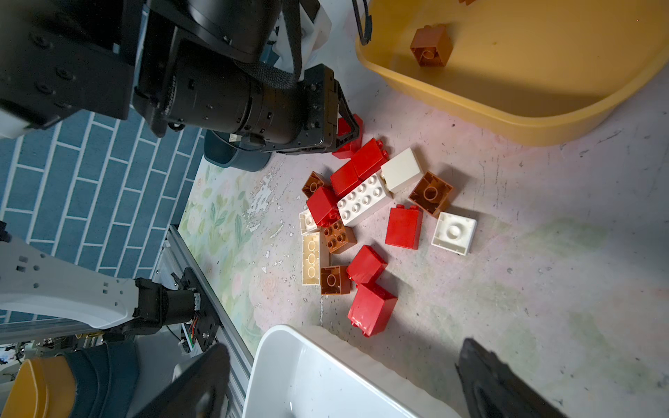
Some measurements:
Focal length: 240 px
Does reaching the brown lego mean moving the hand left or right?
right
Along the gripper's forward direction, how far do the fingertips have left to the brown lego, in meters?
0.228m
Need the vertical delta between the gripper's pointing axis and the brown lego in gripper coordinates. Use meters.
up: 0.126m
